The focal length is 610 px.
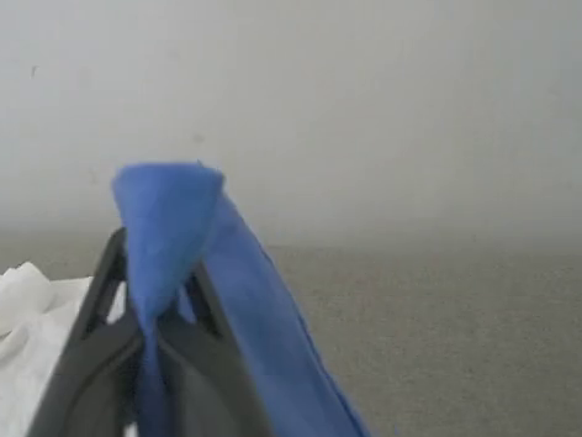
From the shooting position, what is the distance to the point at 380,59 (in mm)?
480

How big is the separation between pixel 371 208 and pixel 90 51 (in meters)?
0.29

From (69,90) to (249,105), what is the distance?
0.17 m

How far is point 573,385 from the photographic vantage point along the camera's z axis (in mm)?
400

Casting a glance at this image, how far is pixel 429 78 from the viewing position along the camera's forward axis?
0.49 meters

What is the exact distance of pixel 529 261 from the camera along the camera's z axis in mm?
491

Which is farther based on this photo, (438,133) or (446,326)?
(438,133)

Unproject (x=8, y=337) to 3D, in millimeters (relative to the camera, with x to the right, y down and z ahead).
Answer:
(-191, 83, 391)

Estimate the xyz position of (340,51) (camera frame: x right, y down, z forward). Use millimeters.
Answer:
(37, -128, 476)

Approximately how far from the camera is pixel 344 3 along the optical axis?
45.2cm

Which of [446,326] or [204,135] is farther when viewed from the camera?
[204,135]

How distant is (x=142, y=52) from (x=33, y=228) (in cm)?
27.4

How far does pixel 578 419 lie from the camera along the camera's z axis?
38.1cm

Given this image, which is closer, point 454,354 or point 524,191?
point 454,354

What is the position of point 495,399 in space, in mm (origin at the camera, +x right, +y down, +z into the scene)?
(113, 102, 390)

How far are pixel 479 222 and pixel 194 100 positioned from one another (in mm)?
269

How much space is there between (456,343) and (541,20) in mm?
228

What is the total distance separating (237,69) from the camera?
49.4cm

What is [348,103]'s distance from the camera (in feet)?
1.66

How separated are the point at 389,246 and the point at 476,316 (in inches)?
6.56

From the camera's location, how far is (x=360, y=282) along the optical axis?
0.47 meters
